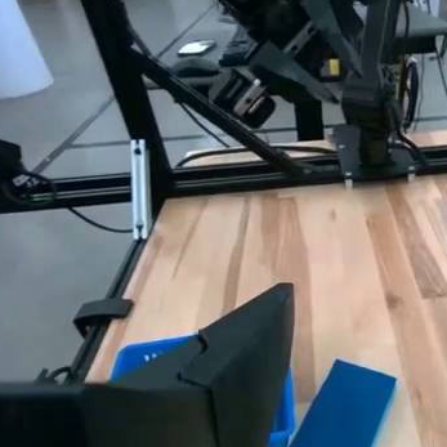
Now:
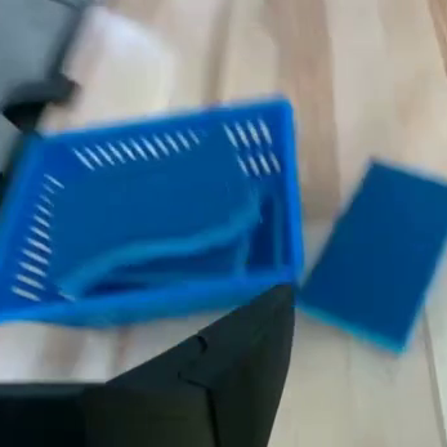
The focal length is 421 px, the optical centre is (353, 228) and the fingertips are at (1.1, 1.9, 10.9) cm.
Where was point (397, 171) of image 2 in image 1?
[352, 365]
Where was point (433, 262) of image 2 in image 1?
[376, 426]
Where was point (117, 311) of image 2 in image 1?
out of view
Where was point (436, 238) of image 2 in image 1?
[378, 411]
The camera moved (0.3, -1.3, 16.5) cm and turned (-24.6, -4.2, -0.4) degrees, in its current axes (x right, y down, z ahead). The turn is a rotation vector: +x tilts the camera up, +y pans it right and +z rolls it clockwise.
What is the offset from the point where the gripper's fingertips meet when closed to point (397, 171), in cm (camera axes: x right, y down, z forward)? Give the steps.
In image 1: (352, 365)
Lens distortion: small, but the point shifts too little to triangulate reliably
Depth by eye ≈ 26.9 cm
Right of the camera = (x − centre x) × depth ÷ focal length = (397 − 353) × 26.9 ÷ 421 = 2.8 cm
Down from the camera = (y − centre y) × depth ÷ focal length = (171 − 228) × 26.9 ÷ 421 = -3.6 cm
From the fingertips = (right, down, depth) − fingertips = (2.8, -3.6, 26.9) − (1.1, 1.9, 10.9) = (1.7, -5.5, 16.0) cm
Between the fingers? no
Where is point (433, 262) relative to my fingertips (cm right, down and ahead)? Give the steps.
In image 1: (376, 426)
Lens distortion: small
Without the rotation = (376, 426) rotated by (24.6, 4.2, 0.4) degrees = (403, 233)
Disparity in x = 403 − 433 = -30 px
Pixels from centre = 403 − 353 = 50 px
Depth = (focal length × move right − pixels from centre × move ahead) ÷ disparity = (421 × 0.3 − 50 × 16.5) ÷ (-30) = (126.3 − 825) ÷ (-30) = -698.7 ÷ (-30) = 23.3 cm
Right of the camera = (x − centre x) × depth ÷ focal length = (433 − 353) × 23.3 ÷ 421 = 4.4 cm
Down from the camera = (y − centre y) × depth ÷ focal length = (262 − 228) × 23.3 ÷ 421 = 1.9 cm
From the fingertips = (right, down, depth) − fingertips = (4.4, 1.9, 23.3) − (1.1, 1.9, 10.9) = (3.3, 0.0, 12.4) cm
Between the fingers? no
